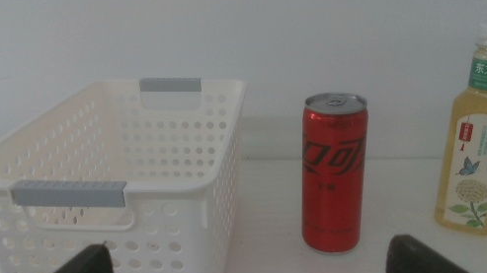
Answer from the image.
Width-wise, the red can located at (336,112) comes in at 52 mm.
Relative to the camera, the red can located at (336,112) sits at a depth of 359 mm.
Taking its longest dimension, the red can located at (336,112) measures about 151 mm.
